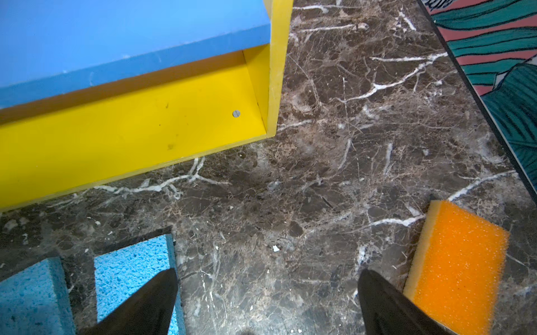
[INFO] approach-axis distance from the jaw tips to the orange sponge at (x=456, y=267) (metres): 0.068
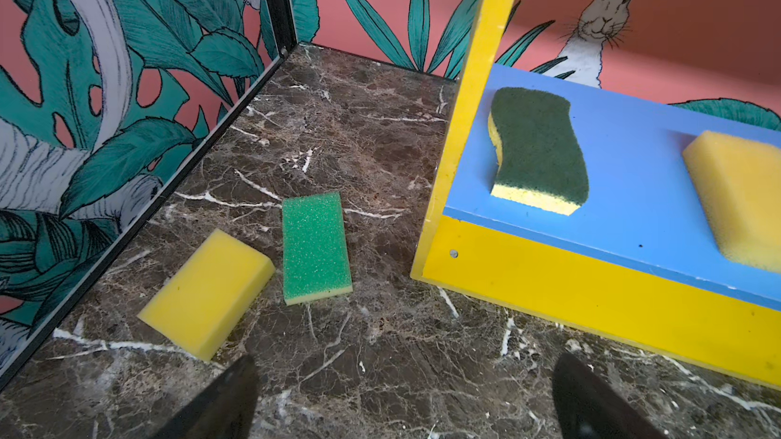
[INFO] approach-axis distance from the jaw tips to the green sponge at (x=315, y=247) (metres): 0.227
